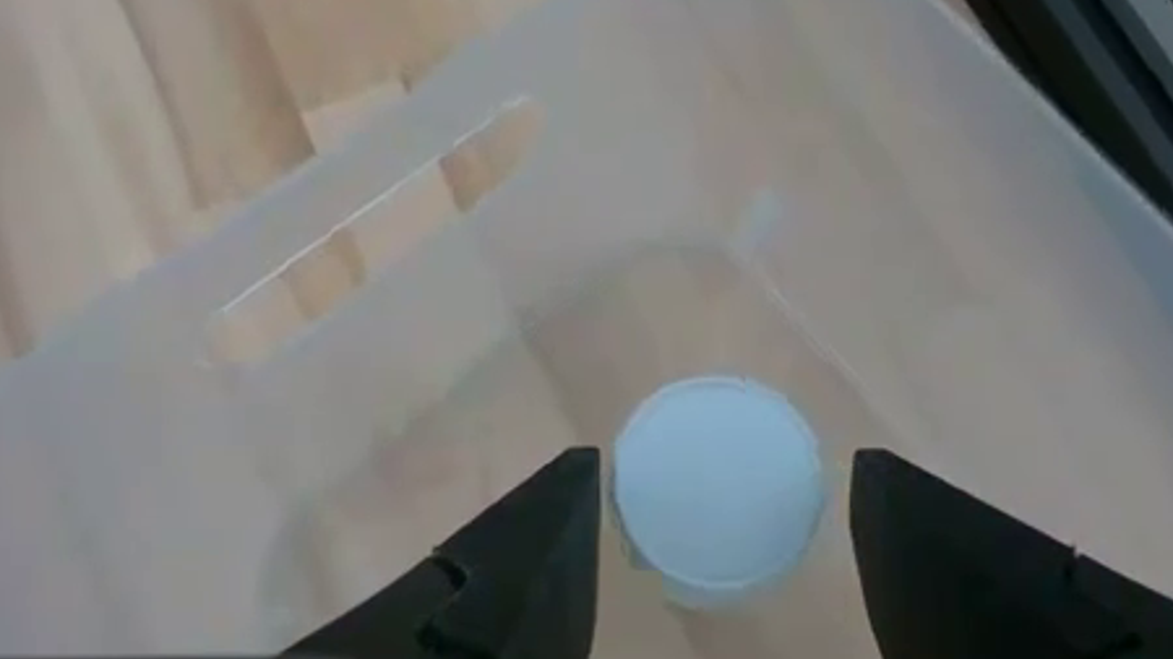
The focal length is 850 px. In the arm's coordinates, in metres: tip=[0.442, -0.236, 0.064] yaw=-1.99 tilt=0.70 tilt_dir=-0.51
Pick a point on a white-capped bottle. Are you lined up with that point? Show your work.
White-capped bottle: pixel (718, 480)
Where the gripper would land if it went straight down: (741, 480)
Error right in the image ≈ -0.004 m
Error up in the image ≈ -0.001 m
Image right, in the arm's axes = (cos(yaw), sin(yaw)) = (cos(-1.99), sin(-1.99)) = (-0.407, -0.913)
Image up, in the arm's axes = (-sin(yaw), cos(yaw)) = (0.913, -0.407)
Move = error right × image right + error up × image up = -0.004 × (-0.407, -0.913) + (-0.001) × (0.913, -0.407) = (0.001, 0.004) m
New position = tip + move = (0.442, -0.236) + (0.001, 0.004) = (0.443, -0.232) m
Length of the move = √(0.001² + 0.004²) = 0.004 m
Lined up (within 0.02 m)? 0.004 < 0.02, so yes
